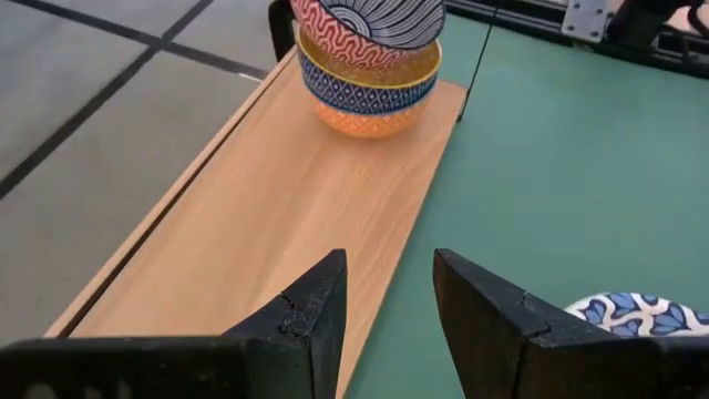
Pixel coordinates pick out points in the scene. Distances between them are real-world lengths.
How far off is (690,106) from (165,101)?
182.1 cm

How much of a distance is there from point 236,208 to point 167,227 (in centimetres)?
5.9

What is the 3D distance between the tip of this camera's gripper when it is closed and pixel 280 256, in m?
0.199

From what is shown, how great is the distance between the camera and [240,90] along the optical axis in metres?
1.688

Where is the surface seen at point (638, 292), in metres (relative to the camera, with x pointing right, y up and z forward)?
(0.257, -0.082, 0.325)

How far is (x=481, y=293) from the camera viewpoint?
7.5 cm

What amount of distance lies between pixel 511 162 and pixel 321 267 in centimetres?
36.8

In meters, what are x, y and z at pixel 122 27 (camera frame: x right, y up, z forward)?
(-1.295, 0.966, 1.950)

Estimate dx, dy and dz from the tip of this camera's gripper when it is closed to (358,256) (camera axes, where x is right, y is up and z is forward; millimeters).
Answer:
(-10, -25, 185)

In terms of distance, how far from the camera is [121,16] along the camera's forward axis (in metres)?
2.004

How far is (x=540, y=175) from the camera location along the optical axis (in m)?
0.394

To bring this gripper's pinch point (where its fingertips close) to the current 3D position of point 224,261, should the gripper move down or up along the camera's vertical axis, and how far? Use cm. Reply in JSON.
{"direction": "down", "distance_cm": 2.8}

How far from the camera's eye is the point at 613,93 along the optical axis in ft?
1.509

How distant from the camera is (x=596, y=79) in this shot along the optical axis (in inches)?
18.66

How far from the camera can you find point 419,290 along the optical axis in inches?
12.89

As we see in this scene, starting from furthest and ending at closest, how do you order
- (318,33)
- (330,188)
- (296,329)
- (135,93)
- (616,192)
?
(135,93)
(616,192)
(330,188)
(318,33)
(296,329)

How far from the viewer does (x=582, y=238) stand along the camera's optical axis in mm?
354

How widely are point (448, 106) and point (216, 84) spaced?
1606mm

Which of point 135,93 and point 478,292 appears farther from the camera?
point 135,93

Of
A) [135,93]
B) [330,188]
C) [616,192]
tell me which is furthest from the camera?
[135,93]

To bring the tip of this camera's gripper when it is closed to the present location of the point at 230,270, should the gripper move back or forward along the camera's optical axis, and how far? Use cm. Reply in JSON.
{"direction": "forward", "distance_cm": 17.6}

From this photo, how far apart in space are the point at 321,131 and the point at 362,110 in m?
0.076

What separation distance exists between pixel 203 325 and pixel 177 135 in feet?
4.912

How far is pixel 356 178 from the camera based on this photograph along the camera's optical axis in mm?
333

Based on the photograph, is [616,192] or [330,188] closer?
[330,188]

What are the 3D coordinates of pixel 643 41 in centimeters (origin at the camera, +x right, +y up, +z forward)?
(38.1, 21.5, 47.4)

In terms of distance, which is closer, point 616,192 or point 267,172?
point 267,172
